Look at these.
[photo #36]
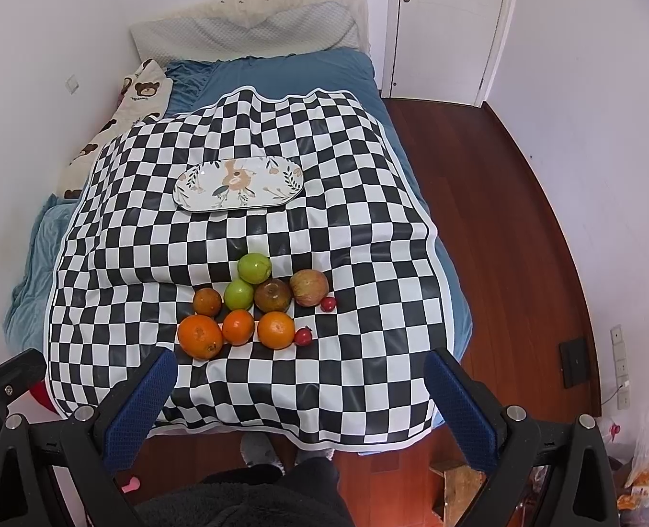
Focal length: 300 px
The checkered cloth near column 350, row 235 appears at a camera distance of 20.4 inches.
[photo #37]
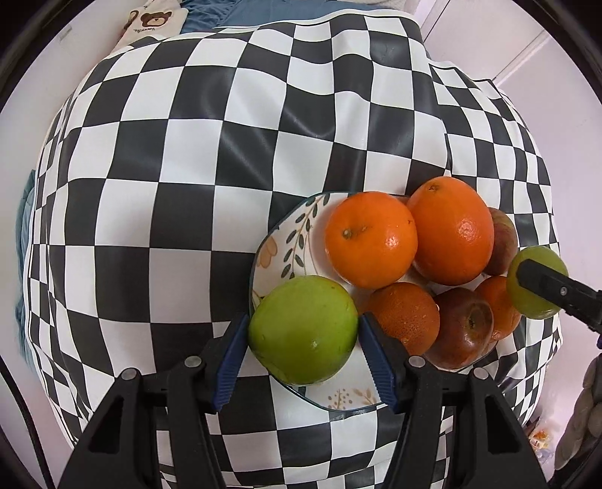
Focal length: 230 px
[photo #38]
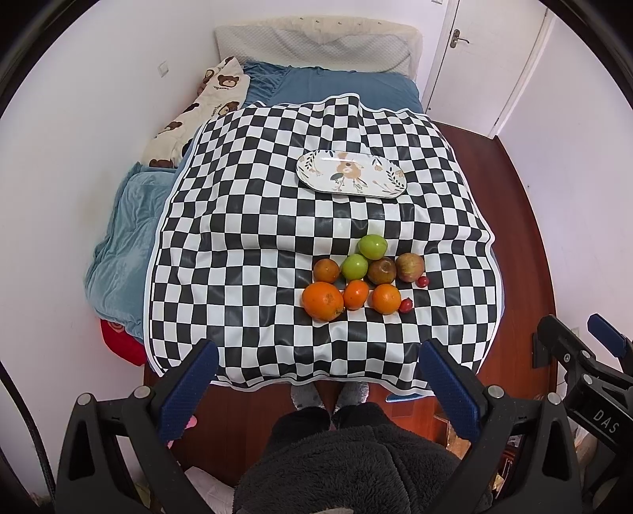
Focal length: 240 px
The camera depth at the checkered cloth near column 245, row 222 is 19.2 inches.
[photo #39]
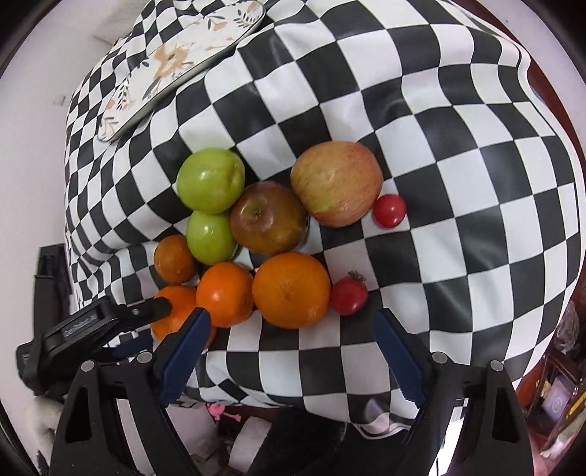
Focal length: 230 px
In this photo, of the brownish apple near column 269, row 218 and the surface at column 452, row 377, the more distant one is the brownish apple near column 269, row 218.
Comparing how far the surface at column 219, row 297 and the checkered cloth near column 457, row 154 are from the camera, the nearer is the checkered cloth near column 457, row 154.
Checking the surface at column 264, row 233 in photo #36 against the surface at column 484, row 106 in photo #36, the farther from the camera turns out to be the surface at column 484, row 106 in photo #36.
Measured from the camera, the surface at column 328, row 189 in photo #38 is 21.0 inches away.
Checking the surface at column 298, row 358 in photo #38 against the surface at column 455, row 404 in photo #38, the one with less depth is the surface at column 455, row 404 in photo #38.
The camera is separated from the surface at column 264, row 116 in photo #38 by 21.9 inches.
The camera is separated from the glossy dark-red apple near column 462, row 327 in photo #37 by 5.0 inches.
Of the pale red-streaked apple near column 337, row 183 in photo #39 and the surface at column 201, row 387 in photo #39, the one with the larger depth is the surface at column 201, row 387 in photo #39.
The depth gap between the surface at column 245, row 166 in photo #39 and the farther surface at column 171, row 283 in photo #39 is 1.4 inches.
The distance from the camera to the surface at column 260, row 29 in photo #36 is 54.8 inches.
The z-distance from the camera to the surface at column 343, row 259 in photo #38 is 21.0 inches.
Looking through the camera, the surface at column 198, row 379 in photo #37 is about 2.6 inches away.
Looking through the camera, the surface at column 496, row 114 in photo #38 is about 60.0 inches away.
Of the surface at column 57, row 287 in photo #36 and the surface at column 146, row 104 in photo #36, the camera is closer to the surface at column 57, row 287 in photo #36.
